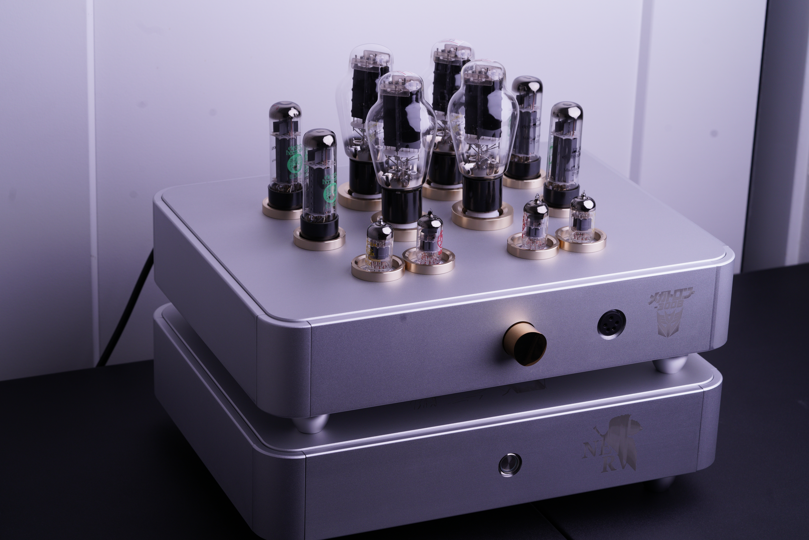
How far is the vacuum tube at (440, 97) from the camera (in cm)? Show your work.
Edge pixels: (452, 38), (438, 189)
True size ≈ 13.7 cm
Apparent size = √((452 - 438)² + (189 - 38)²) = 152 px
Focal length ≈ 2020 px
Distance from the camera = focal length × true size / apparent size = 2020 × 13.7 / 152 = 182.1 cm
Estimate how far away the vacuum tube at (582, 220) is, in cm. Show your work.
Edge pixels: (583, 192), (580, 242)
True size ≈ 4.3 cm
Apparent size = √((583 - 580)² + (242 - 192)²) = 50 px
Distance from the camera = focal length × true size / apparent size = 2020 × 4.3 / 50 = 173.7 cm
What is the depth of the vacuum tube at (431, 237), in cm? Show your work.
Edge pixels: (430, 210), (429, 264)
True size ≈ 4.6 cm
Apparent size = √((430 - 429)² + (264 - 210)²) = 54 px
Distance from the camera = focal length × true size / apparent size = 2020 × 4.6 / 54 = 172.1 cm
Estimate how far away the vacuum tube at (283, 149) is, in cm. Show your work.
Edge pixels: (285, 100), (285, 210)
True size ≈ 9.8 cm
Apparent size = 210 - 100 = 110 px
Distance from the camera = focal length × true size / apparent size = 2020 × 9.8 / 110 = 180.0 cm
